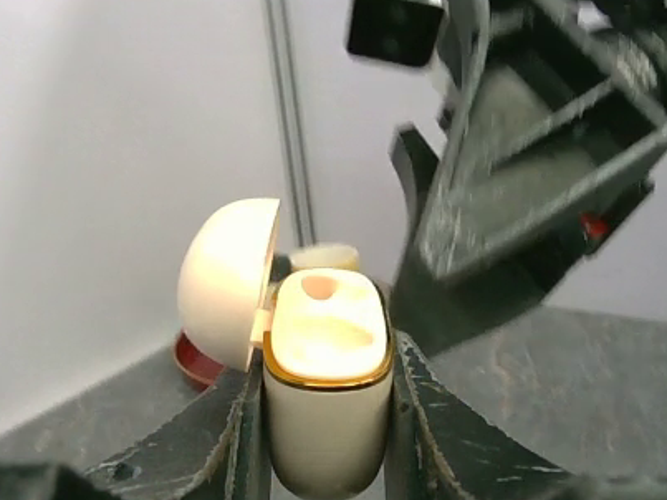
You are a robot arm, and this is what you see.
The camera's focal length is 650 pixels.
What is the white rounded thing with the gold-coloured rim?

A small hinged case, open

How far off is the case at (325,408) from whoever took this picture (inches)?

4 inches from the camera.

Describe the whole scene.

Dark gripper fingers at the bottom hold a small pale container with a hinged lid standing open. A bulky dark mechanical device comes in from the upper right. Behind them are a grey surface, a plain pale wall and a couple of partly hidden items, one of them reddish.

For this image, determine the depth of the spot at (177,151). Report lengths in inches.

It's about 34 inches away.

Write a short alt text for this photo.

A gripper holds a small white case with its lid open, while a dark mechanical device reaches in from the right.

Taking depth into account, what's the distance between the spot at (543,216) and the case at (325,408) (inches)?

About 4 inches, straight-line.

